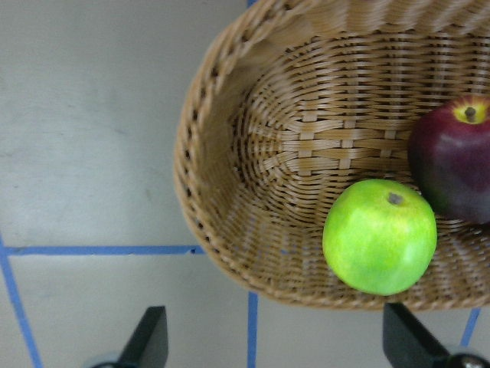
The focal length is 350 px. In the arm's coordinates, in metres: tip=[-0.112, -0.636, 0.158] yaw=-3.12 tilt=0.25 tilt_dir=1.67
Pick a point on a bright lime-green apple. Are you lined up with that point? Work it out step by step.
Bright lime-green apple: pixel (380, 231)
Where the gripper would land: (257, 194)
Error right in the image ≈ 0.081 m
Error up in the image ≈ -0.005 m
Image right, in the arm's axes = (cos(yaw), sin(yaw)) = (cos(-3.12), sin(-3.12)) = (-1.000, -0.022)
Image up, in the arm's axes = (-sin(yaw), cos(yaw)) = (0.022, -1.000)
Move = error right * image right + error up * image up = 0.081 * (-1.000, -0.022) + (-0.005) * (0.022, -1.000) = (-0.081, 0.003) m
Goal = tip + move = (-0.112, -0.636) + (-0.081, 0.003) = (-0.193, -0.633) m
Distance to move = sqrt((-0.081)^2 + 0.003^2) = 0.081 m
Lined up (within 0.02 m)? 0.081 >= 0.02, so no
